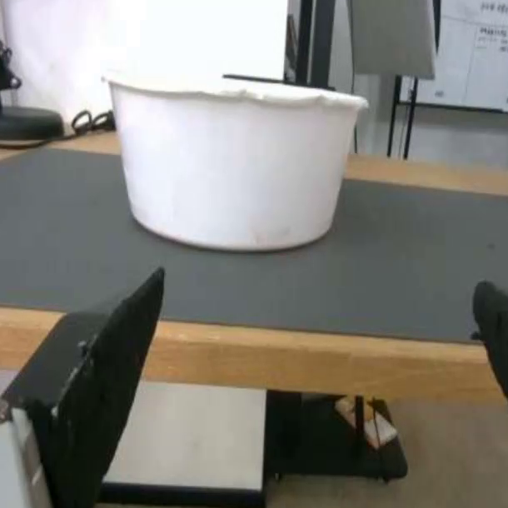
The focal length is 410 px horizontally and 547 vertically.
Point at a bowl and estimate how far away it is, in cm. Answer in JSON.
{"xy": [233, 163], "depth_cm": 29.2}
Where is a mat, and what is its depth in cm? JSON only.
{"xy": [404, 259], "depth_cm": 35.2}
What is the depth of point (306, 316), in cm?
26.0
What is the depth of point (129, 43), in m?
0.791
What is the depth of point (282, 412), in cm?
129.9
